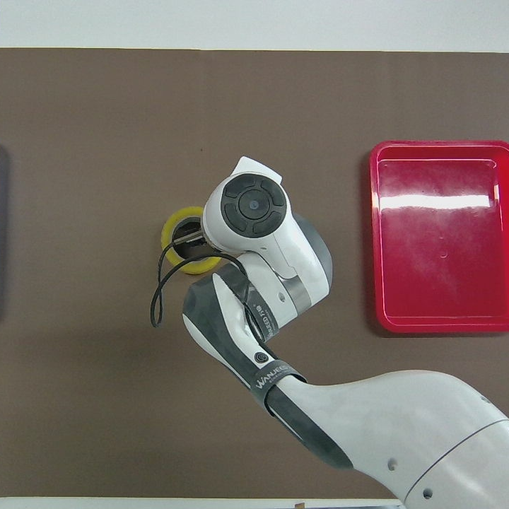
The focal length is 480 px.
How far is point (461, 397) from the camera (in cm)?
38.3
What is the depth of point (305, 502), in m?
0.814
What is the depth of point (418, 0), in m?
0.918
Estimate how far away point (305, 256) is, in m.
0.524
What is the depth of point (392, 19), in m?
0.915
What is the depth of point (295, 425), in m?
0.435
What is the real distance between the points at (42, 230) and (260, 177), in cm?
49.7
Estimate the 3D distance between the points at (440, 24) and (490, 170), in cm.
29.5
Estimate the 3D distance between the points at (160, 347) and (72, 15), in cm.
64.1
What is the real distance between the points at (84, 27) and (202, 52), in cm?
22.9
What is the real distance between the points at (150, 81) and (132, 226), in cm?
27.1
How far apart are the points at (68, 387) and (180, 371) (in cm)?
19.6
